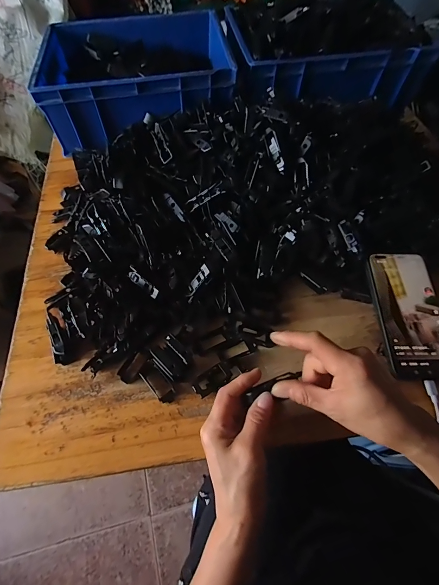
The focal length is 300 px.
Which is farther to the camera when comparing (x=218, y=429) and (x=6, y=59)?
(x=6, y=59)

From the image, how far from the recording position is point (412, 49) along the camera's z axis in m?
0.54

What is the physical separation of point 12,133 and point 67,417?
1276 mm

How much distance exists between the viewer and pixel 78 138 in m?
0.55

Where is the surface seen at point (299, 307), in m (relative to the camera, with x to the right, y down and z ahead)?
(0.106, 0.021, 0.419)

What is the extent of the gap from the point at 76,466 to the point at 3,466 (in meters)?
0.08

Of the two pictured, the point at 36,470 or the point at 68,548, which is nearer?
the point at 36,470

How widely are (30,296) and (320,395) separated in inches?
15.58

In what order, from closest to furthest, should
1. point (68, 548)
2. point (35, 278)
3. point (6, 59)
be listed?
point (35, 278)
point (68, 548)
point (6, 59)

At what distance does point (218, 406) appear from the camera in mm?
289

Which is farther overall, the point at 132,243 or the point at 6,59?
the point at 6,59

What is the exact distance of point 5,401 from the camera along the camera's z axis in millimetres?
338

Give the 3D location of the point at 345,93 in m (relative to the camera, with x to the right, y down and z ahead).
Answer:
(0.236, -0.376, 0.595)

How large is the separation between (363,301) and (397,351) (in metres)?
0.08

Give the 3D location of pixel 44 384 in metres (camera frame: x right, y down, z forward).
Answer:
(-0.210, 0.111, 0.352)

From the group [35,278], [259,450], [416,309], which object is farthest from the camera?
[35,278]

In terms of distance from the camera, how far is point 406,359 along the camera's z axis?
358 millimetres

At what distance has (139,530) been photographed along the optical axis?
33.77 inches

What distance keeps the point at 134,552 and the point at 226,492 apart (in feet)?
2.75

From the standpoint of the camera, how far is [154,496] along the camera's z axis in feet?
2.98

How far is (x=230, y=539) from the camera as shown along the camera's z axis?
249 mm

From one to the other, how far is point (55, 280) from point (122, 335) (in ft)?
0.52

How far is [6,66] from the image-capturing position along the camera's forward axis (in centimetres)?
114.2
